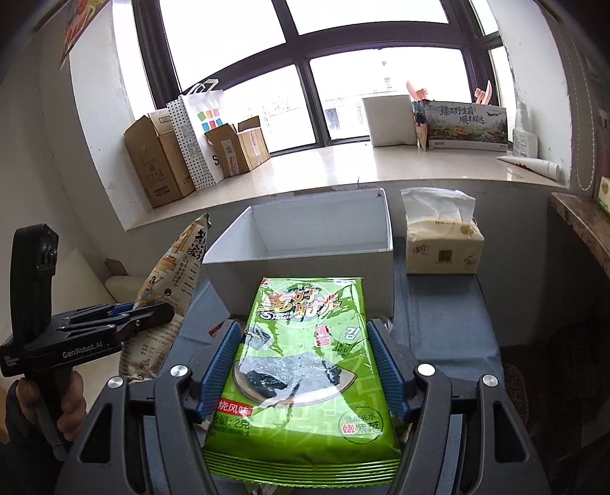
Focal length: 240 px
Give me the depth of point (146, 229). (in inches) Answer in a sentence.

It's roughly 28.5in from the lens.

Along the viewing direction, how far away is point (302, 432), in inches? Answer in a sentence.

Its depth is about 2.6in.

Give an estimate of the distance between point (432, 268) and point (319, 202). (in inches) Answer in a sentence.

I'd say 9.8in.

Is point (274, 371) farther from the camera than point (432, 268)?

No

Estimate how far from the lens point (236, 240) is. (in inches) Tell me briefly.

Around 17.8in.

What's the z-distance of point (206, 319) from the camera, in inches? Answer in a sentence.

Point (206, 319) sits about 16.6in away.

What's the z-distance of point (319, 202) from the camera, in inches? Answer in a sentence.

I'd say 18.1in.

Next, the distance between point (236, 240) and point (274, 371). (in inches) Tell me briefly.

Around 15.3in.

